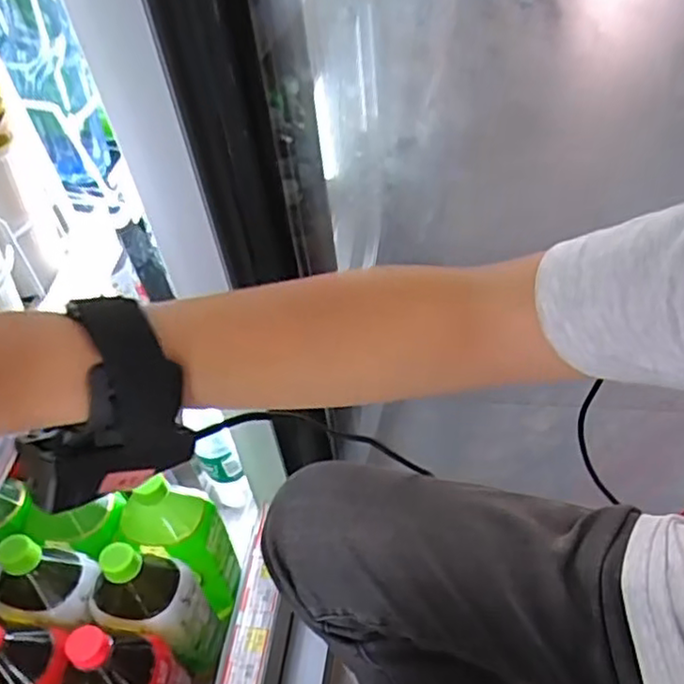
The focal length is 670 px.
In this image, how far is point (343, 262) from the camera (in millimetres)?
1333

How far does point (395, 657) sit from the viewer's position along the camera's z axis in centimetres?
51.8

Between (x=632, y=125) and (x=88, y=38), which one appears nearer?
(x=632, y=125)

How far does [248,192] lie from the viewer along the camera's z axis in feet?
1.797

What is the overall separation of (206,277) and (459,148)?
24.1cm

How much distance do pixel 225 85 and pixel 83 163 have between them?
21.7cm

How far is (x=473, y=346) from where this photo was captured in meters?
0.319

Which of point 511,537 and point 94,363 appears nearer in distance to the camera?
point 94,363

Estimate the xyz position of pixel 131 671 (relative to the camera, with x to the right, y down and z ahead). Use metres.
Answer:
(-0.176, 0.278, 0.535)

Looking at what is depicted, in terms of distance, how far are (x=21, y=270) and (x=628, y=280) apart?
1.364ft

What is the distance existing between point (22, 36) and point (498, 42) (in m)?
0.394

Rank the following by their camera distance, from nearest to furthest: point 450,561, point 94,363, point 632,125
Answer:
point 94,363
point 632,125
point 450,561

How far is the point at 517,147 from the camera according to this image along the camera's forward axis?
1.522ft

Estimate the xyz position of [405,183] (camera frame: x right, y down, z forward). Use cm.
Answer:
(4.9, -10.5, 50.3)

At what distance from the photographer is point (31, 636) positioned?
57.3 centimetres

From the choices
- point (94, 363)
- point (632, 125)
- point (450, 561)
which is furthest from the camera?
point (450, 561)

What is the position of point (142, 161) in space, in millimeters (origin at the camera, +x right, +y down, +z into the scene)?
(-139, -121, 540)

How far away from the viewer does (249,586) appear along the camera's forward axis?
754 mm

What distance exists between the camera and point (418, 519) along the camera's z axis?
50.3 centimetres

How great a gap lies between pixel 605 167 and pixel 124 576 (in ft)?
1.635

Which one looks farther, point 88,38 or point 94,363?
point 88,38

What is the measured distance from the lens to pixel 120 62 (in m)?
0.493

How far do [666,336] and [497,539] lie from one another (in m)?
0.268
